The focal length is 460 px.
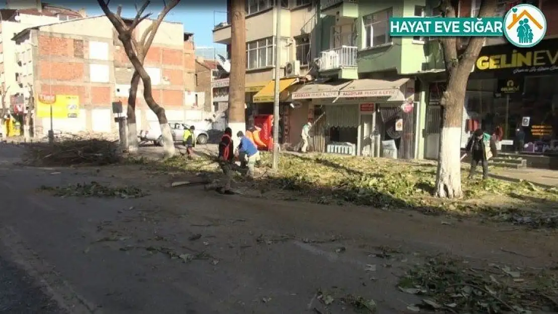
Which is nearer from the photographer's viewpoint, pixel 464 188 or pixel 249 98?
pixel 464 188

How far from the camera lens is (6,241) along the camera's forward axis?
6.81m

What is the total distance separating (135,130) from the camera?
2055 centimetres

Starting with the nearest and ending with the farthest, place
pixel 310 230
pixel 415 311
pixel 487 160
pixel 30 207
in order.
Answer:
pixel 415 311 < pixel 310 230 < pixel 30 207 < pixel 487 160

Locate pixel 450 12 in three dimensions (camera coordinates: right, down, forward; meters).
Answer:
(3.64, -3.06, 9.78)

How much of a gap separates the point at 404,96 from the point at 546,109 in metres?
5.32

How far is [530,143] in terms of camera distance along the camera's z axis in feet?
53.2

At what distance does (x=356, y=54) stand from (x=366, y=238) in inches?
644

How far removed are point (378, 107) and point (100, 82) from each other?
37875 mm

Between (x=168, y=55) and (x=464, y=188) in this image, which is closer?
(x=464, y=188)

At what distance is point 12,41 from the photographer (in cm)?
5512

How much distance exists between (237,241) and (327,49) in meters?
19.0

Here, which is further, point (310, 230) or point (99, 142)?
point (99, 142)

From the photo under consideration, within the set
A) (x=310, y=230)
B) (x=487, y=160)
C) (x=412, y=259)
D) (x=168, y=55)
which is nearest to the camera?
(x=412, y=259)

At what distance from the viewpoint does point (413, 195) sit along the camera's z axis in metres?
10.2

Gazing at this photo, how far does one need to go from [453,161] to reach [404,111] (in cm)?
1005

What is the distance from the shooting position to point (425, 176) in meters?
13.1

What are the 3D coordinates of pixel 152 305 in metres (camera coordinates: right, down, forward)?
(-1.22, 1.44, 4.45)

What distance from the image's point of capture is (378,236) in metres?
6.95

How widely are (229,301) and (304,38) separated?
76.2 ft

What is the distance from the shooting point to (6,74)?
55719 millimetres

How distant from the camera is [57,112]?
46.7m

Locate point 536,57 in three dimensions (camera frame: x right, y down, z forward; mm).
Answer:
(8509, -3287, 15234)
